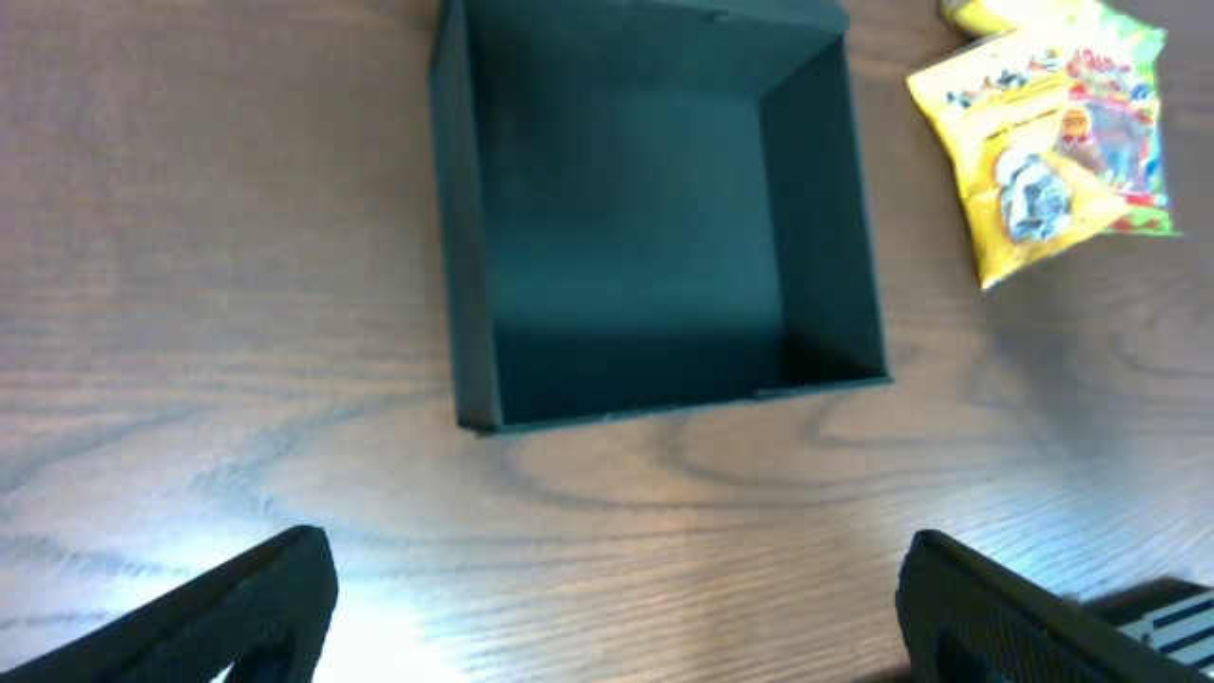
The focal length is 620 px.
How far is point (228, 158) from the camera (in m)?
0.27
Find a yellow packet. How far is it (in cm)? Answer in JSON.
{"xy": [993, 95], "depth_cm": 41.2}
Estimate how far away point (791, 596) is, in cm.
36.2
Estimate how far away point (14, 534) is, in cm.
23.7
